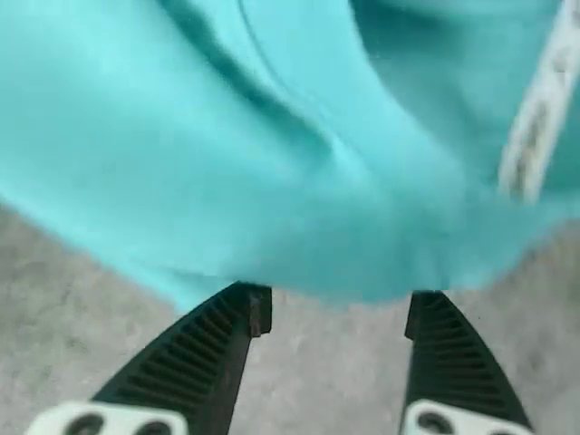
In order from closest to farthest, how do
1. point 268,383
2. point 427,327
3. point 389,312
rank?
point 427,327 → point 389,312 → point 268,383

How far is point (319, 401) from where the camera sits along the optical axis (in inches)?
7.42

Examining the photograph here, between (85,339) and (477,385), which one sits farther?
(85,339)

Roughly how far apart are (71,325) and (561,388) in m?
0.213

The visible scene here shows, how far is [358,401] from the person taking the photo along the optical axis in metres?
0.187

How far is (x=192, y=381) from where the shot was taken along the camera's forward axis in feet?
0.282

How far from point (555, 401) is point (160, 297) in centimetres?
17.9

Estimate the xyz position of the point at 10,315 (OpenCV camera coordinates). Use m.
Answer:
(-0.121, 0.041, 0.171)

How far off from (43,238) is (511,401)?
0.519 ft

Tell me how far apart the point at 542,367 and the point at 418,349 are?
11.5 cm

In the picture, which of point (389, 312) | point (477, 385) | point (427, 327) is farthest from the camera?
point (389, 312)

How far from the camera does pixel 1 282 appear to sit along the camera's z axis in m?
0.163

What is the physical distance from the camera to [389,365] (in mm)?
177

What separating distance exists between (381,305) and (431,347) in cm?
6.7

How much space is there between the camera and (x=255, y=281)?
125 millimetres

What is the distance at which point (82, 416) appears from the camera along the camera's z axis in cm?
7.0

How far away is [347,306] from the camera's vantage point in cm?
16.3

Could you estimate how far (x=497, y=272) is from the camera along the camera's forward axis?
151 mm

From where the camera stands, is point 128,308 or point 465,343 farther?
point 128,308

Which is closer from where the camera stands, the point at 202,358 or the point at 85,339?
the point at 202,358

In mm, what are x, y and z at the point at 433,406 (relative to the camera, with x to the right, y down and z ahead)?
(24, 34, 74)

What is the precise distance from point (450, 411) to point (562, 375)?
138 mm

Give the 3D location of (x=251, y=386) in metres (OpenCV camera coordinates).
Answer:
(-0.022, 0.076, 0.185)
